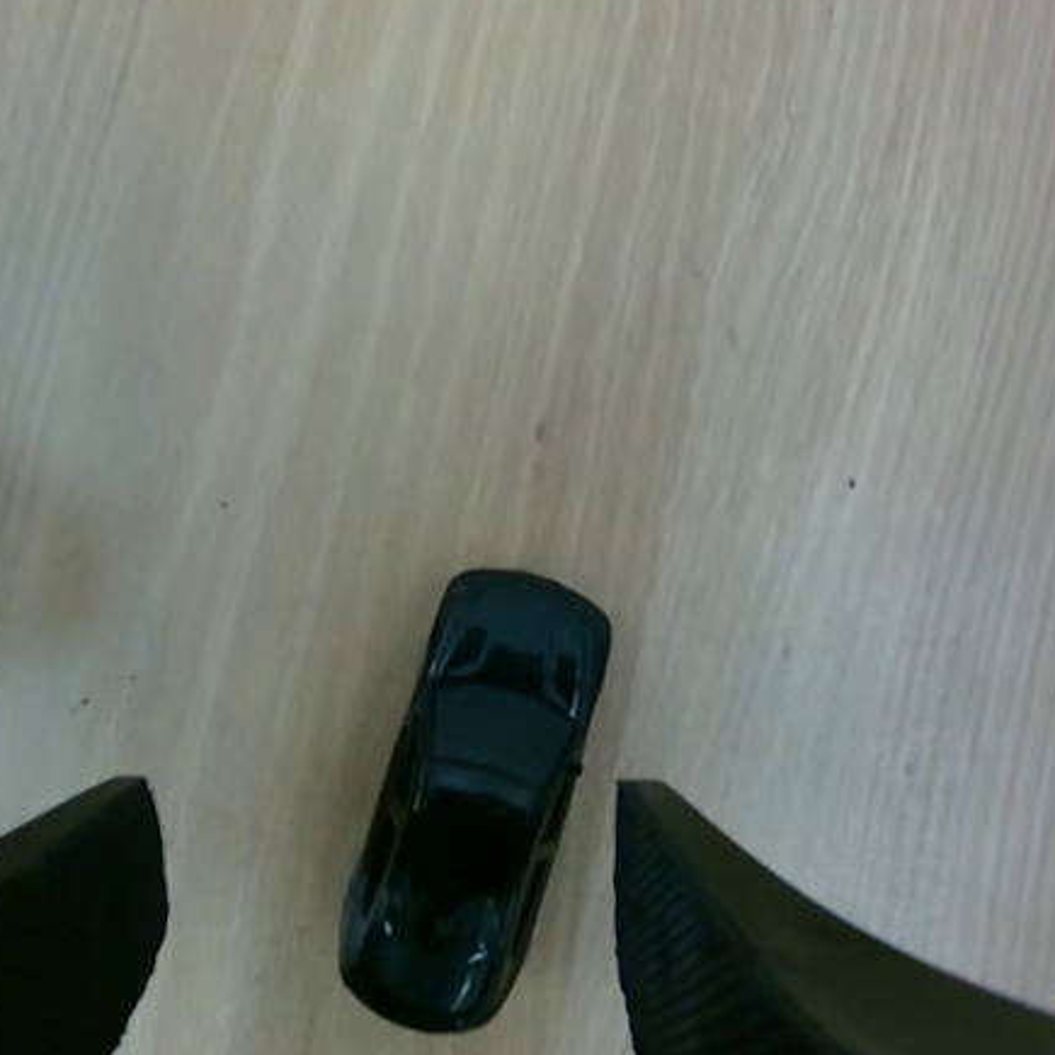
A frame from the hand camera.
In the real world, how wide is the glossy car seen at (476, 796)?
Approximately 1.0 inches
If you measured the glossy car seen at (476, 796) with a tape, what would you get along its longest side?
Approximately 2.6 inches
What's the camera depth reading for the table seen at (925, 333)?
Approximately 6.1 inches
